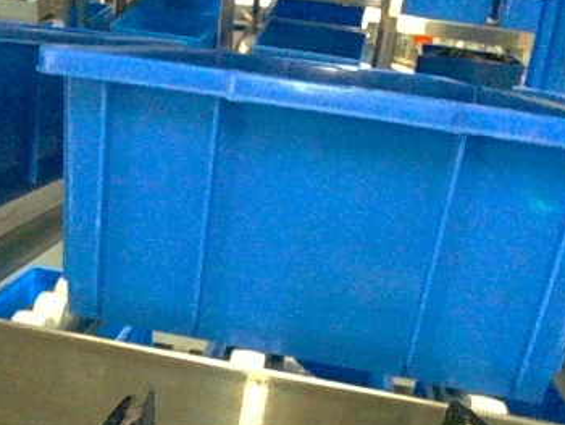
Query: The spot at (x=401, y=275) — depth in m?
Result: Roughly 0.385 m.
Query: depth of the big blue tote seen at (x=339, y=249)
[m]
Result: It's about 0.385 m away.
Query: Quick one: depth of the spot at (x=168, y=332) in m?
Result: About 0.413 m from the camera.
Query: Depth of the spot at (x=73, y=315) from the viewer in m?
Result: 0.417 m from the camera.
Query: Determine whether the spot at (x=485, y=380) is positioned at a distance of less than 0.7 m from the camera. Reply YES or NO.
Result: YES
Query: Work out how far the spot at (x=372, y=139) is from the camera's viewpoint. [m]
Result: The spot at (x=372, y=139) sits about 0.364 m away.
